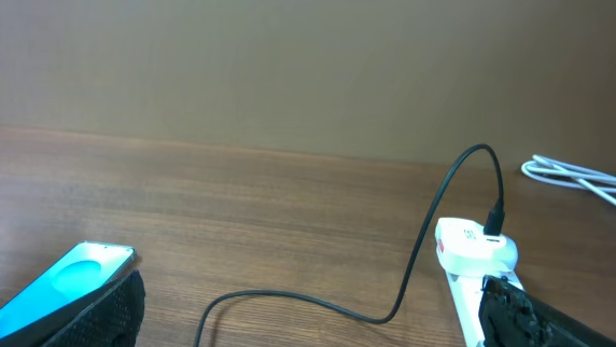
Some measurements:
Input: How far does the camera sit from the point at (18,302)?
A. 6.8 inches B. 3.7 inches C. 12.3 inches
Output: C
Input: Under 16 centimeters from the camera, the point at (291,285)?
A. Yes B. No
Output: B
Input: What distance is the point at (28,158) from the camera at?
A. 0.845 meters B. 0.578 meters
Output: B
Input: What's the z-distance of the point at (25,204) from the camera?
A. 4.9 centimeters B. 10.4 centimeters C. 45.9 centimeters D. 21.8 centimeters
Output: C
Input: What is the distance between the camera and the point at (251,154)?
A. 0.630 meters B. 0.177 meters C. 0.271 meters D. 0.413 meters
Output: A
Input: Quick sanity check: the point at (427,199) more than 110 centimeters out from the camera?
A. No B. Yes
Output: A
